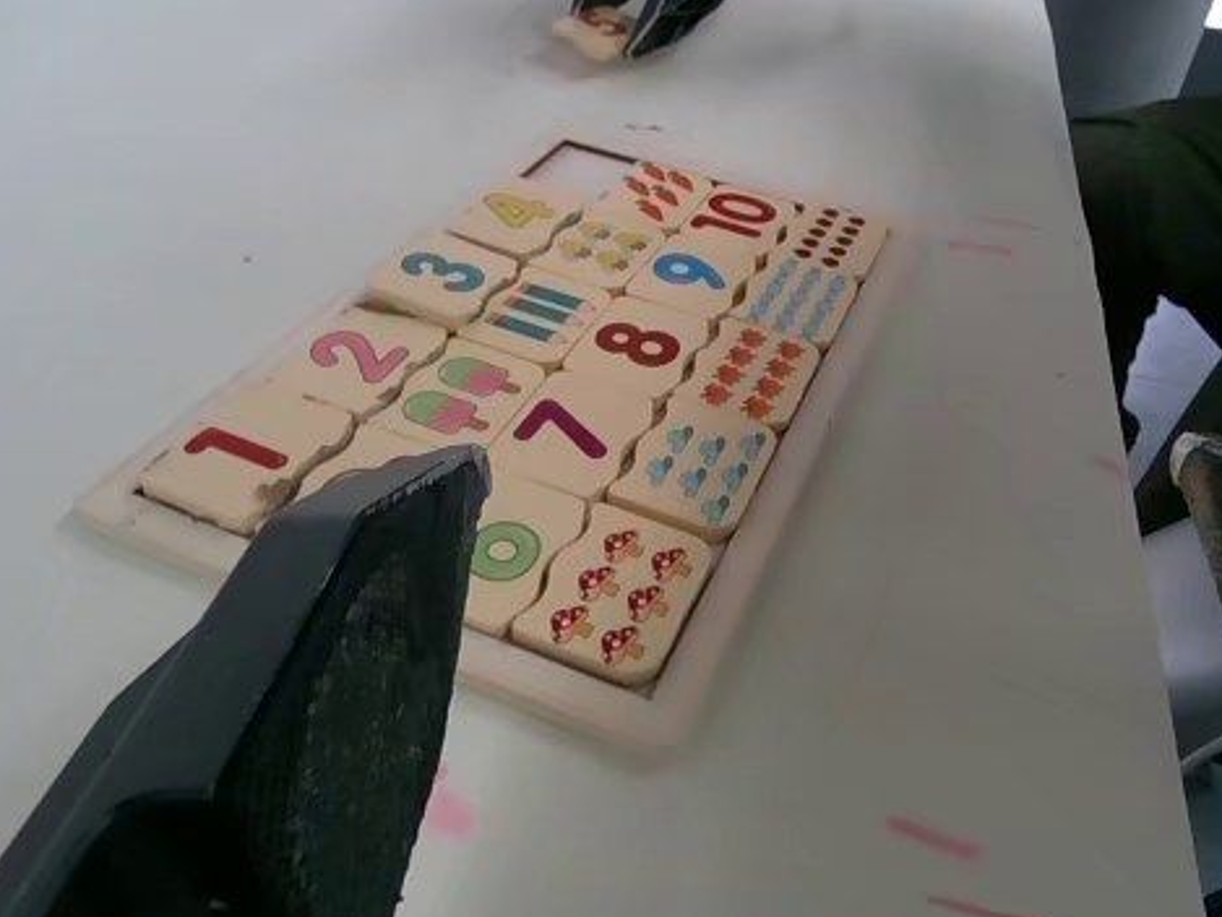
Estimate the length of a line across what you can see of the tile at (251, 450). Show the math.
Physical size ≈ 3.6 cm
Opposite edges: (186, 512), (308, 398)
Apparent size = √((308 − 186)² + (512 − 398)²) = 167 px
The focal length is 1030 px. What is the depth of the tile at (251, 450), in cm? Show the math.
Distance = focal length × physical size ÷ apparent size = 1030 × 3.6 ÷ 167 = 22.2 cm
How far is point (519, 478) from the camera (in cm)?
21.6
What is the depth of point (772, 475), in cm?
22.9
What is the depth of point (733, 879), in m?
0.160
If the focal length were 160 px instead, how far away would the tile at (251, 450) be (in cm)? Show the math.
Distance = focal length × physical size ÷ apparent size = 160 × 3.6 ÷ 167 = 3.4 cm
